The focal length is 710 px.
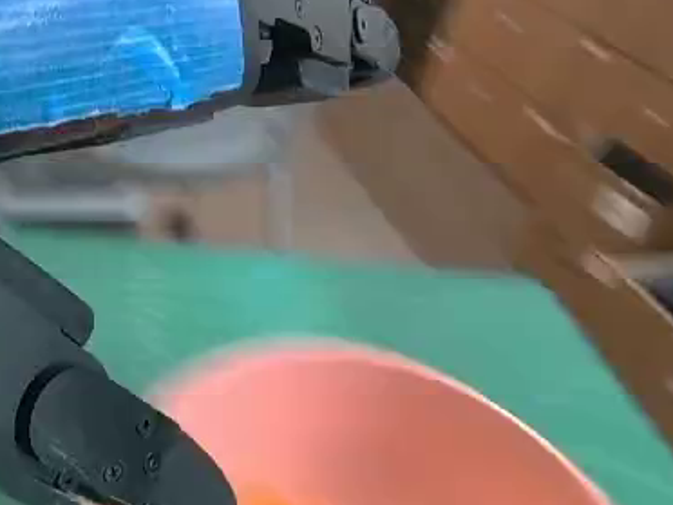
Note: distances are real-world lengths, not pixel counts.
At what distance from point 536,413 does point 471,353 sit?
2.27 inches

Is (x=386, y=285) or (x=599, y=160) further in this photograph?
(x=599, y=160)

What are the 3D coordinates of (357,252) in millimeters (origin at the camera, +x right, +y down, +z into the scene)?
(50, -1, 1894)

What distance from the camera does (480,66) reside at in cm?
248.5

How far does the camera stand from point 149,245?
0.492 metres

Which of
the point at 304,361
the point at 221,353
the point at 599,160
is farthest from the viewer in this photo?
the point at 599,160

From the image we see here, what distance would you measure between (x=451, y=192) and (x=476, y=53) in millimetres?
569

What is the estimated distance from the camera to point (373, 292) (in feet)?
1.747

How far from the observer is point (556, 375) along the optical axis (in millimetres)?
518

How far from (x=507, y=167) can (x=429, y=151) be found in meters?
0.274

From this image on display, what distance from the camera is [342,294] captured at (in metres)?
0.518

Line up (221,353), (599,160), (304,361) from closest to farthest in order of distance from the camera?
1. (304,361)
2. (221,353)
3. (599,160)

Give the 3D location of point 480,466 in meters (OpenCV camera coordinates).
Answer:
(0.062, 0.093, 0.323)

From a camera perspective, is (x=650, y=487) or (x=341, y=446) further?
(x=650, y=487)

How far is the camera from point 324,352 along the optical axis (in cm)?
31.4

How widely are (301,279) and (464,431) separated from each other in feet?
0.711

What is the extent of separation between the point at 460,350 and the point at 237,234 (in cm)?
125.1

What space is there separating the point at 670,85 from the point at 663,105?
0.052m

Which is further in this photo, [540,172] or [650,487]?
[540,172]

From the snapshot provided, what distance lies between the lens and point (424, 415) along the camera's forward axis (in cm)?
32.6

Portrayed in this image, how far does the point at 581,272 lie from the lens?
1.730m

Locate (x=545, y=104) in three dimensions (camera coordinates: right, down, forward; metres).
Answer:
(0.635, -0.458, 2.251)

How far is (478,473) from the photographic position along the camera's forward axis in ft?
1.060
